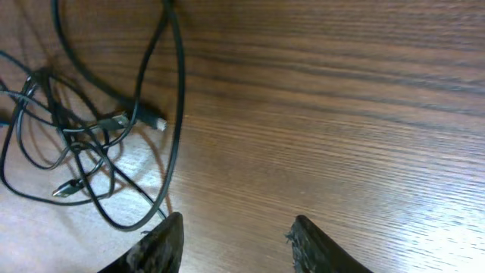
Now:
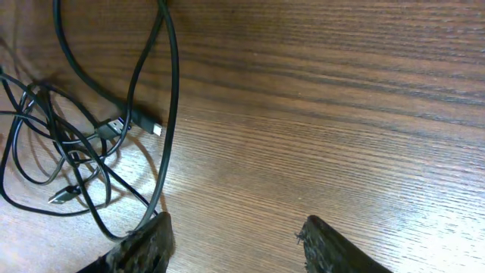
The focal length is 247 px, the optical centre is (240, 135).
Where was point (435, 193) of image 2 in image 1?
[440, 185]
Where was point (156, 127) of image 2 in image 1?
[159, 122]
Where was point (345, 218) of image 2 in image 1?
[349, 211]
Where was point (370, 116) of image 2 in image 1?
[373, 108]
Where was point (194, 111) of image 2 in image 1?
[194, 107]
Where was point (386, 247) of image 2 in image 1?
[391, 241]
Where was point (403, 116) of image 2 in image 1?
[407, 107]
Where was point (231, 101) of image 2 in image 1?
[232, 96]
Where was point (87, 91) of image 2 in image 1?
[88, 89]
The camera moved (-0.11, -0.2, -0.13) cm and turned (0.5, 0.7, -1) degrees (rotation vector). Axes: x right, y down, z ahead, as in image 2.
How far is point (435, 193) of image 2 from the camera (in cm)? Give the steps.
Match in image 1: (440, 185)
Lens distortion: small
With the camera's turn undone = (440, 185) rotated by (-0.5, -0.7, 1) degrees = (435, 190)
Shift in y = 190 - 193 = -3 px, too small to triangulate
Estimated depth ≈ 13.0 cm
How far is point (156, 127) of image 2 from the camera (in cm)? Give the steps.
Match in image 1: (159, 122)
Lens distortion: small
With the camera's turn undone = (159, 122) rotated by (-0.5, -0.7, 1) degrees = (156, 123)
Shift in y = 123 - 127 = -4 px, too small to triangulate
Estimated depth ≈ 18.0 cm
